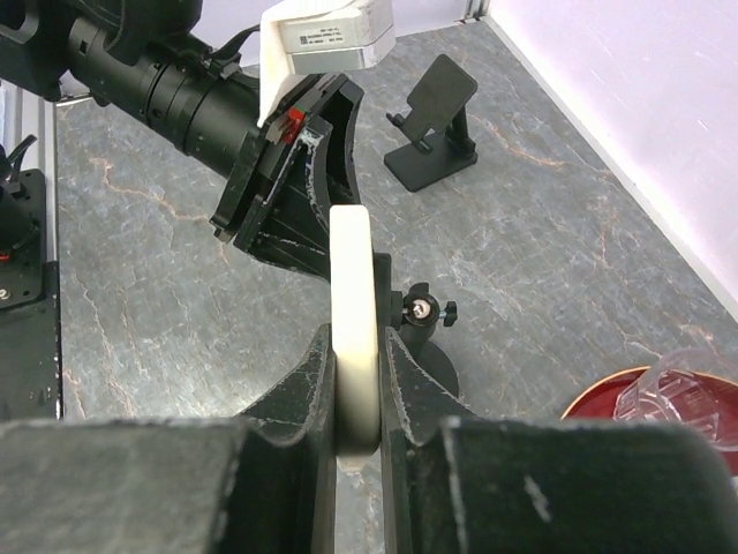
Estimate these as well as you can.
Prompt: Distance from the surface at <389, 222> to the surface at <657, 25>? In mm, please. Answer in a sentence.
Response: The distance is about 394 mm.

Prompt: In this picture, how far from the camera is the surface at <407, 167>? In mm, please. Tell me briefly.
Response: Roughly 593 mm from the viewpoint.

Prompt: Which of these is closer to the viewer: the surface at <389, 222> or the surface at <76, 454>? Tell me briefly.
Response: The surface at <76, 454>, it seems.

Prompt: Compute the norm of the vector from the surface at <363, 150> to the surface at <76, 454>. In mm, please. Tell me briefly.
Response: Just about 613 mm.

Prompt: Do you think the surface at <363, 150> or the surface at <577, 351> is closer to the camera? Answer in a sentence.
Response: The surface at <577, 351> sits closer.

